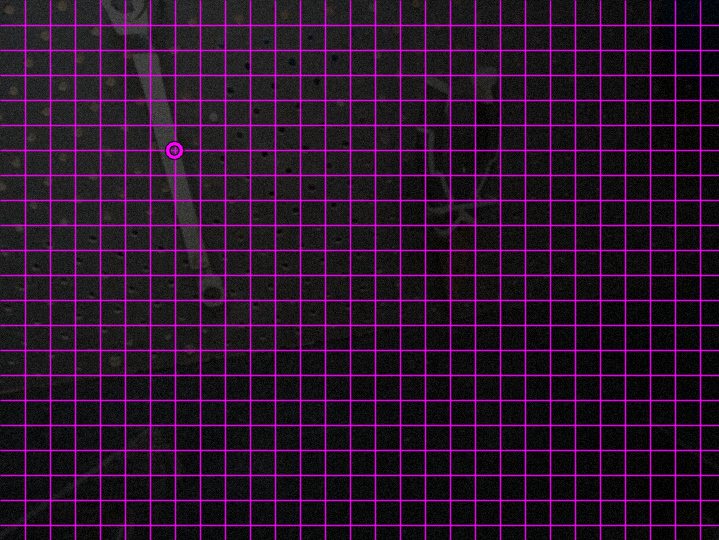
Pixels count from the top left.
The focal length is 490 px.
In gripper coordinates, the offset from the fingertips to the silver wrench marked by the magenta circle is 14.1 centimeters left, 0.9 centimeters up and 21.2 centimeters forward.
